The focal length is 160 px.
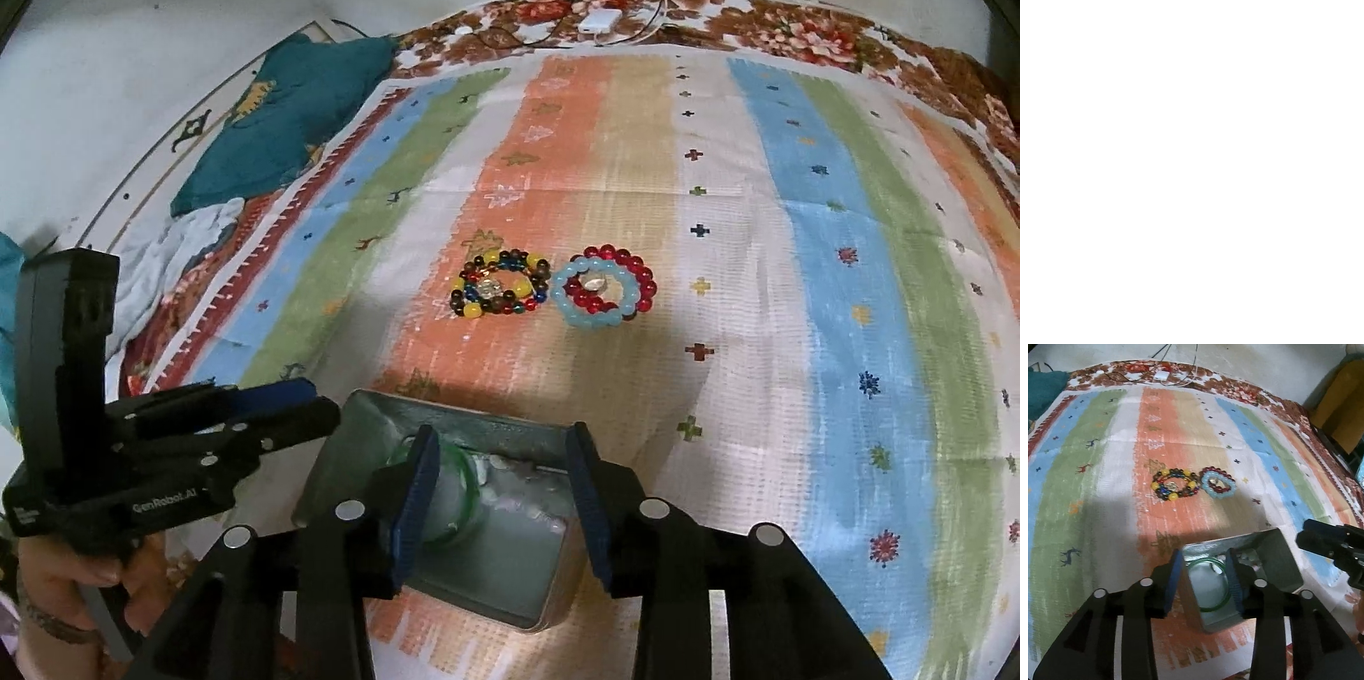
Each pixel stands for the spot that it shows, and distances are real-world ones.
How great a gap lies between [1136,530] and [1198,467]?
0.582 feet

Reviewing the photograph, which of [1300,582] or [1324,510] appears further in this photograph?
[1324,510]

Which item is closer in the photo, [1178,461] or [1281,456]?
[1178,461]

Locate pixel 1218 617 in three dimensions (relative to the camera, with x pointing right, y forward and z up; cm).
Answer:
(2.7, 17.5, -13.9)

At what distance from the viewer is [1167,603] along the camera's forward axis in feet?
0.215

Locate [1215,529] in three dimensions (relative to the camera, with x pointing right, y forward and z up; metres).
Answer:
(0.032, 0.249, -0.028)

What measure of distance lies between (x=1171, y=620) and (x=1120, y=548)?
111mm

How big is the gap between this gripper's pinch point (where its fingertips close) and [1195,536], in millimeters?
104

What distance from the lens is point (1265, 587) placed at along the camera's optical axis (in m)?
0.069

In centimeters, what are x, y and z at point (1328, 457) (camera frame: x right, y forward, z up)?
(87.6, 73.9, 37.2)

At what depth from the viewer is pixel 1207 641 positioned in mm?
149

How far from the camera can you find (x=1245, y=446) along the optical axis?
41.2 centimetres

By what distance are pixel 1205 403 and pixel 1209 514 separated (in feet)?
1.638

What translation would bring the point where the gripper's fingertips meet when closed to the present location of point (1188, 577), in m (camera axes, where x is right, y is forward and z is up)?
(-0.013, 0.005, -0.022)

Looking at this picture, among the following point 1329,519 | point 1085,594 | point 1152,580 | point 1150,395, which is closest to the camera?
point 1152,580

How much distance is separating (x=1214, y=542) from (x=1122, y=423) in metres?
0.368

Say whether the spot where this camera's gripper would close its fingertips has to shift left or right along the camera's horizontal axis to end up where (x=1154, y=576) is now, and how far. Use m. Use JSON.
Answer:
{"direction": "left", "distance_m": 0.030}

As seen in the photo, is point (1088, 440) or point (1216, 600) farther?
point (1088, 440)

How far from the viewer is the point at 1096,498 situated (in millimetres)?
215

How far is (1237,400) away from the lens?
668mm

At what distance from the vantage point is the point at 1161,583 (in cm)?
7.5

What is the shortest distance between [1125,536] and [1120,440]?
0.220 metres

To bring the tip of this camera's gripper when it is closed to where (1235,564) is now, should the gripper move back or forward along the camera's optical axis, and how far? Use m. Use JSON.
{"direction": "back", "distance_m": 0.036}

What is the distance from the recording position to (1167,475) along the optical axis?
281 millimetres

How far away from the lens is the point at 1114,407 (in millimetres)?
362

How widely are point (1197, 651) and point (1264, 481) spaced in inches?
14.42

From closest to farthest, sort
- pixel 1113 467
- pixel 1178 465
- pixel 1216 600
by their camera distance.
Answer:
pixel 1216 600, pixel 1113 467, pixel 1178 465
